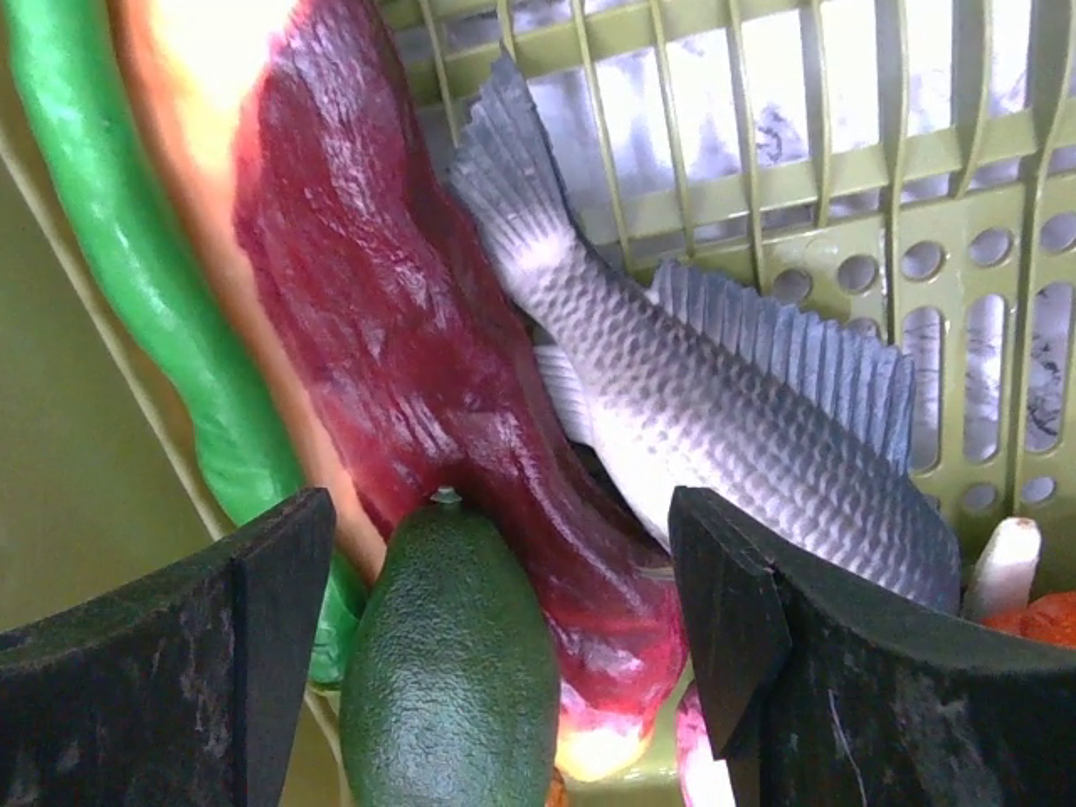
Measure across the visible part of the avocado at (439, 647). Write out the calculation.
Physical size: about 4.9 cm
Edges: (350, 647), (553, 647)
Size in pixels = 553 - 350 = 203 px
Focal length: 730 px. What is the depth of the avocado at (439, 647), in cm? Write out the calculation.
Depth = focal length * physical size / size in pixels = 730 * 4.9 / 203 = 17.6 cm
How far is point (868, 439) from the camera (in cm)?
17.5
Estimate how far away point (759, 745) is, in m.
0.09
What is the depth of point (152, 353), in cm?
15.2
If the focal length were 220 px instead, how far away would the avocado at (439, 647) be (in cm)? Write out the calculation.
Depth = focal length * physical size / size in pixels = 220 * 4.9 / 203 = 5.3 cm
